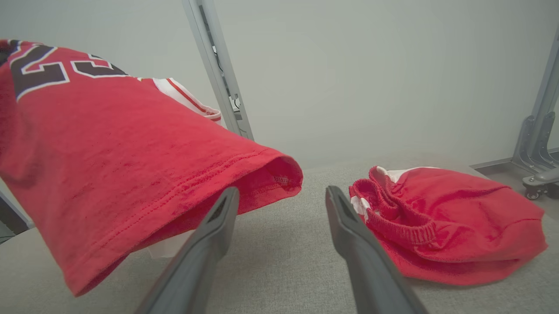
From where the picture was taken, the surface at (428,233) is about 0.18 m away.
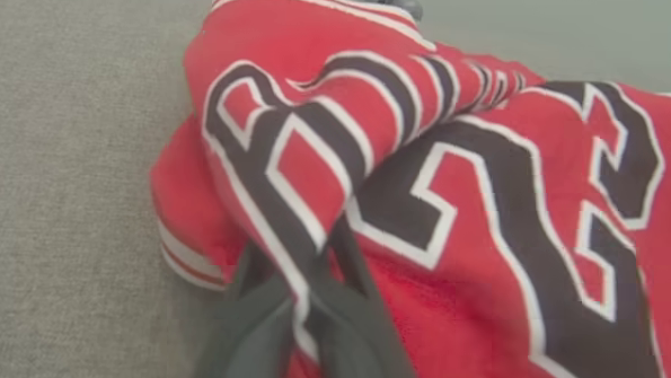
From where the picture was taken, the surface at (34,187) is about 0.18 m away.
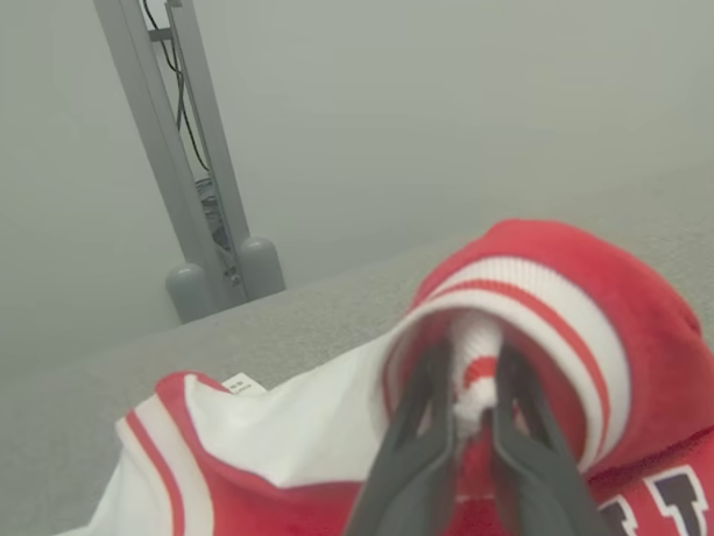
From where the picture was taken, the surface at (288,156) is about 0.62 m away.
